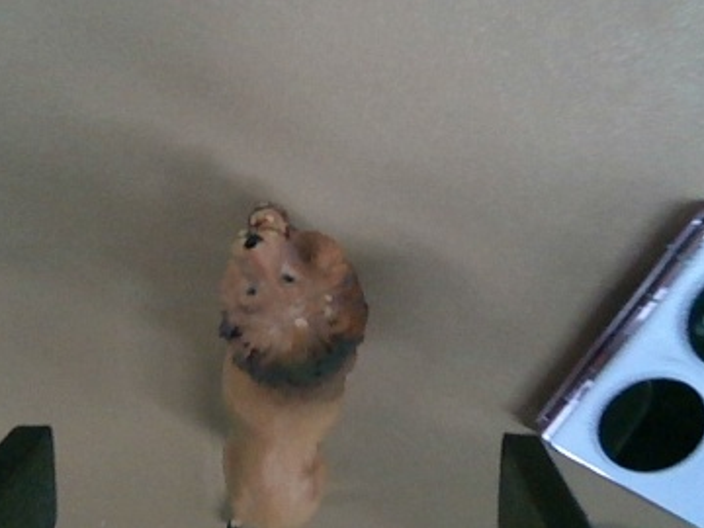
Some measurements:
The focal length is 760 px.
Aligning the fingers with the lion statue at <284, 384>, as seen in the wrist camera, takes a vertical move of 24 millimetres up.
